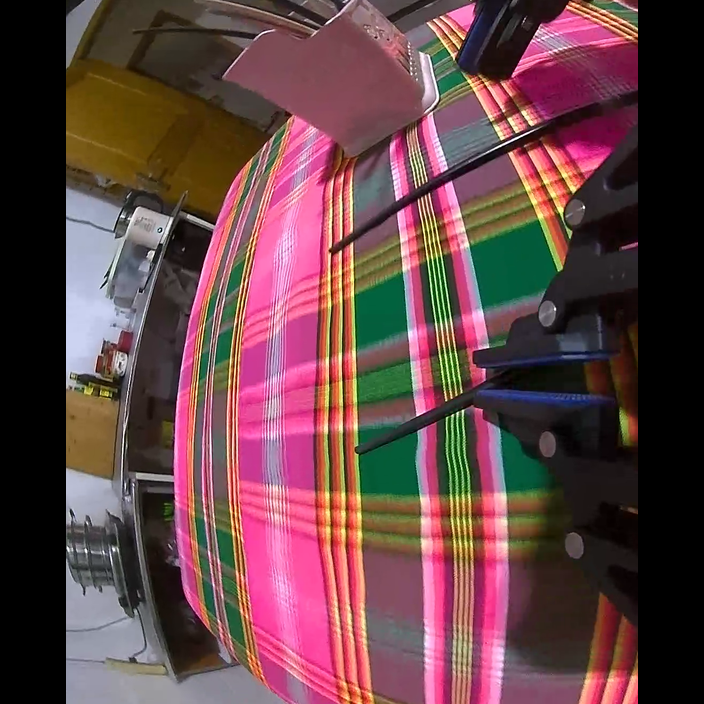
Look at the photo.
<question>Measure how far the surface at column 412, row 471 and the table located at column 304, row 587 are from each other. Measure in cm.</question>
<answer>Roughly 11.5 centimetres in a straight line.</answer>
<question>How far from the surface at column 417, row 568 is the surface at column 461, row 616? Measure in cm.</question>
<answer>Close to 3.1 centimetres.</answer>
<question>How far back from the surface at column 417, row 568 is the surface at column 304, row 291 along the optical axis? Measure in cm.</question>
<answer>My estimate is 11.3 centimetres.</answer>
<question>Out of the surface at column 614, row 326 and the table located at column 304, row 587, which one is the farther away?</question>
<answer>My answer is the table located at column 304, row 587.</answer>
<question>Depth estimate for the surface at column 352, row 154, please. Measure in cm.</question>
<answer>Depth: 25.5 centimetres.</answer>
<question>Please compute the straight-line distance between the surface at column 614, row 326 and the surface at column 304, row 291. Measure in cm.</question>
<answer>Roughly 20.5 centimetres in a straight line.</answer>
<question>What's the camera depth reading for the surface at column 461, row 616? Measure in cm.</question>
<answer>It's roughly 10.0 centimetres from the lens.</answer>
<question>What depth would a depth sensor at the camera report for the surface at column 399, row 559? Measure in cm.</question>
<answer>Maybe 13.0 centimetres.</answer>
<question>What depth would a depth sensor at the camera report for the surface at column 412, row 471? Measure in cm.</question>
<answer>Roughly 13.9 centimetres.</answer>
